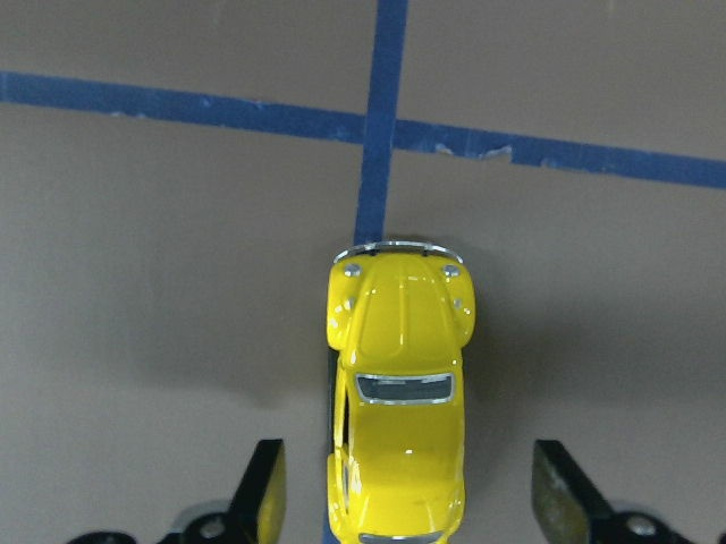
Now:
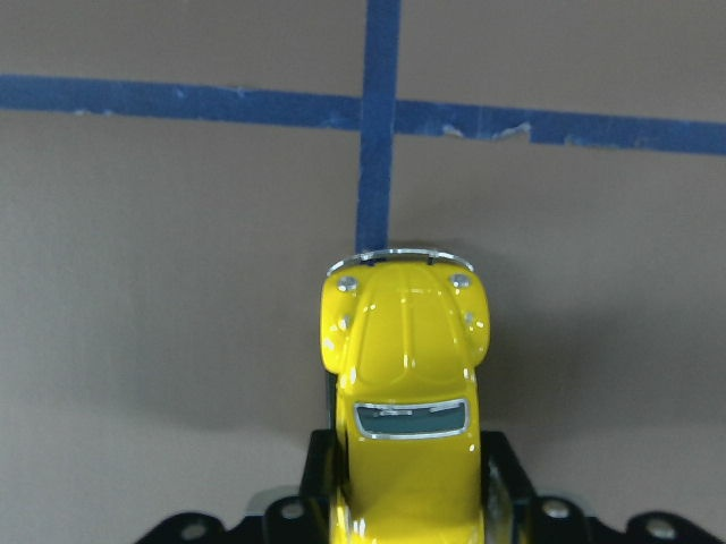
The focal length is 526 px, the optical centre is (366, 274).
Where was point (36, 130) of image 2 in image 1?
[76, 128]
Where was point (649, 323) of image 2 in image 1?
[608, 327]
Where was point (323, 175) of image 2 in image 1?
[329, 181]
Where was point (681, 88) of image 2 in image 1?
[644, 123]
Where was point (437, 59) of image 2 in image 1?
[433, 86]
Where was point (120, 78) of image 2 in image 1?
[154, 86]
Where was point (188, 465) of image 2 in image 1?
[193, 434]
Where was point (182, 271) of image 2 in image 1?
[198, 259]
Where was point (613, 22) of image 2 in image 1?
[588, 62]
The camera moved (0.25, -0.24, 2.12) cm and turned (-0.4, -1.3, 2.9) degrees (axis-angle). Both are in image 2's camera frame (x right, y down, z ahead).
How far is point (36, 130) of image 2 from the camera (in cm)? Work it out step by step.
In image 1: (76, 128)
Lens distortion: small
Without the rotation = (76, 128) rotated by (0.4, 1.3, -2.9) degrees = (84, 140)
Shift in x = 84 - 36 = 48 px
Pixels from centre = 84 - 366 = -282 px
Depth = (focal length × move right - pixels from centre × move ahead) / shift = (526 × 0.25 - (-282) × 2.12) / 48 = (131.5 - (-597.84)) / 48 = 729.34 / 48 = 15.2 cm
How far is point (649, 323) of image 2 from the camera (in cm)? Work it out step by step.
In image 1: (608, 327)
Lens distortion: small
Without the rotation = (608, 327) rotated by (0.4, 1.3, -2.9) degrees = (625, 311)
Shift in x = 625 - 649 = -24 px
Pixels from centre = 625 - 366 = 259 px
Depth = (focal length × move right - pixels from centre × move ahead) / shift = (526 × 0.25 - 259 × 2.12) / (-24) = (131.5 - 549.08) / (-24) = -417.58 / (-24) = 17.4 cm
